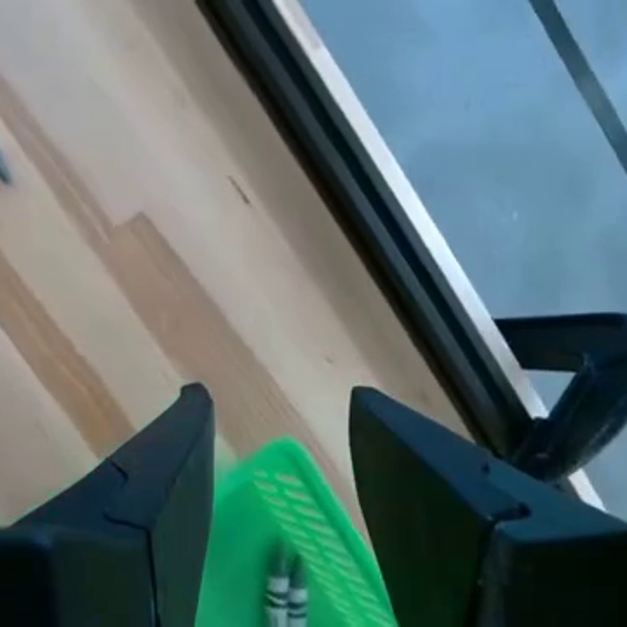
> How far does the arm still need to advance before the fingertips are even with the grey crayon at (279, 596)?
I'd say 0.076 m.
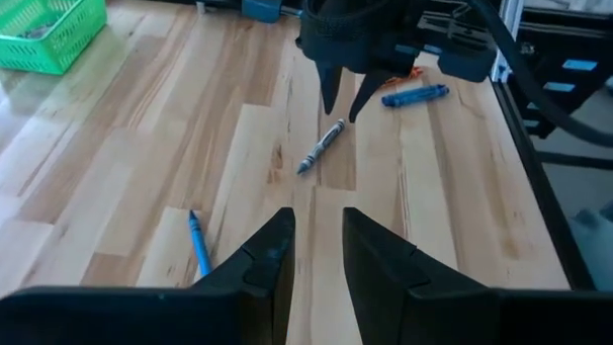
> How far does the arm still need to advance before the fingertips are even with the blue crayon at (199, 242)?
I'd say 0.142 m.
